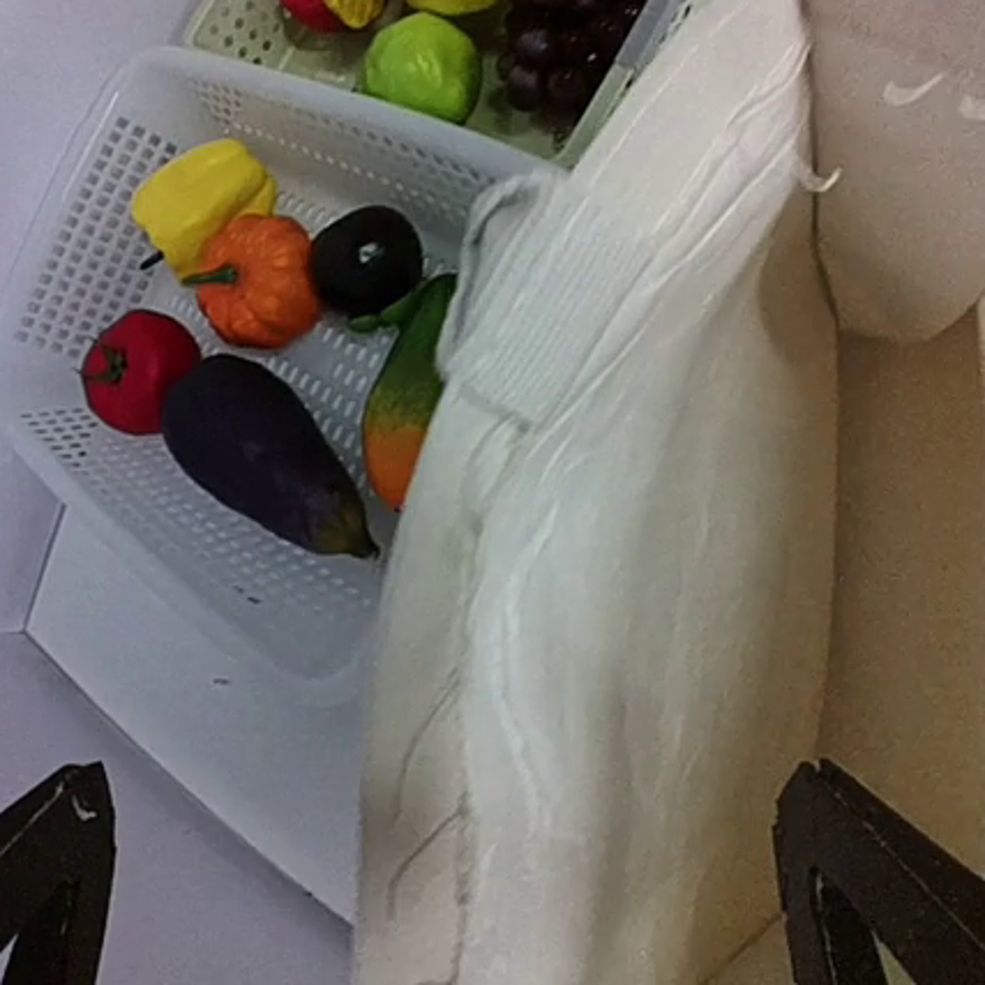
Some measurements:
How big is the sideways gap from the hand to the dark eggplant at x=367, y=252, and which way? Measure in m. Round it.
Taken left-right from the claw, the dark eggplant at x=367, y=252 is located 0.04 metres to the left.

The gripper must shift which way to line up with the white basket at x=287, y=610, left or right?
The white basket at x=287, y=610 is positioned to the gripper's left.

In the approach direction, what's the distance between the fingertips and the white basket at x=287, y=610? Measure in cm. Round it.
The axial distance from the jaws to the white basket at x=287, y=610 is 25 centimetres.

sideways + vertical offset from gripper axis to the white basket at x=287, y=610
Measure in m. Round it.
In the end effector's frame, pointing the fingers straight at the white basket at x=287, y=610 calls for a shift of 0.08 metres to the left and 0.17 metres down.

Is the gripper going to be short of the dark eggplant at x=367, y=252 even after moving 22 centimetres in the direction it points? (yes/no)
yes

